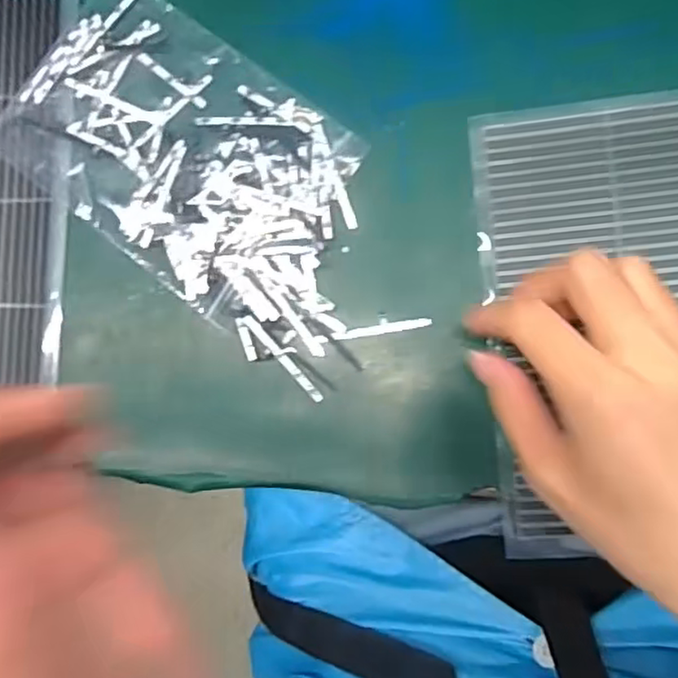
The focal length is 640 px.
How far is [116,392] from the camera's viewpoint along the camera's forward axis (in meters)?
0.36

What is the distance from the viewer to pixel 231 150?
36.0 cm

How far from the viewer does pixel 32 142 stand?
0.38 meters

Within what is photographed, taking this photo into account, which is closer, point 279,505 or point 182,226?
point 182,226

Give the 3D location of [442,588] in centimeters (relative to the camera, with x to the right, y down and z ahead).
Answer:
(7.3, 17.8, 45.2)

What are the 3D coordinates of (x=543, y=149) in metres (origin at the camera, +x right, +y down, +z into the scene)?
(0.107, -0.100, 0.342)

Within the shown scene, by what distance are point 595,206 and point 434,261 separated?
0.09 m

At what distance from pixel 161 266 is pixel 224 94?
10.4cm

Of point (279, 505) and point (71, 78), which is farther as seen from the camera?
point (279, 505)

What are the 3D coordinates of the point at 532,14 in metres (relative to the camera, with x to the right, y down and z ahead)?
(0.105, -0.176, 0.355)

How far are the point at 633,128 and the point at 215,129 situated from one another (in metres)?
0.22

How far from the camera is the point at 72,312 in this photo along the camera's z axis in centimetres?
37.0

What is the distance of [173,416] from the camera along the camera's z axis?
35.9cm

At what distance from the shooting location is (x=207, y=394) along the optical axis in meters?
0.35

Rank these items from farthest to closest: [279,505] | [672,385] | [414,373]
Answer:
[279,505]
[414,373]
[672,385]

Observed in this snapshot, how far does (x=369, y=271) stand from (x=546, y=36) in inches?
6.32

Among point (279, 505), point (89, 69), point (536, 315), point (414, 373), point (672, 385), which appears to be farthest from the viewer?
point (279, 505)

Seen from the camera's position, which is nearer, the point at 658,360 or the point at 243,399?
the point at 658,360

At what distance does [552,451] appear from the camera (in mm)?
256

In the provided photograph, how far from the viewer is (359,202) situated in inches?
13.82

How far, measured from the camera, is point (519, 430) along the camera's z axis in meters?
0.27

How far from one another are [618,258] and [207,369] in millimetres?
214

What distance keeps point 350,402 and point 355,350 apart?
2.8cm
